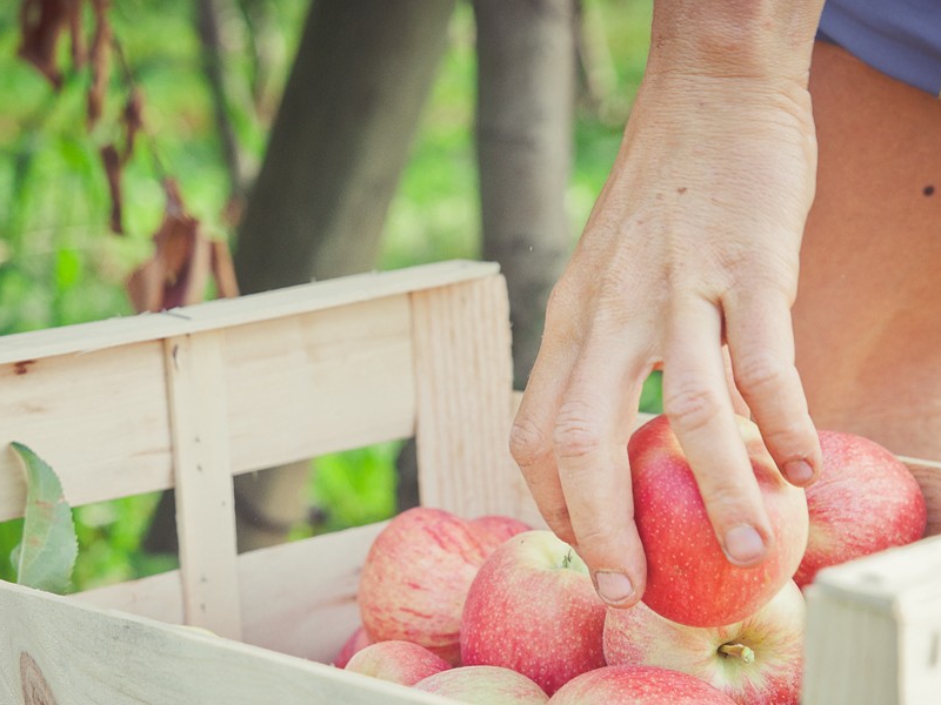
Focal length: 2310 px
Question: Between the red apple at pixel (694, 539) and the wooden plank at pixel (155, 322), what's closest to the camera?
[A] the red apple
[B] the wooden plank
Answer: A

Question: Would the red apple at pixel (694, 539) make it through a 10 cm-wide passage?
[A] Yes
[B] No
Answer: A

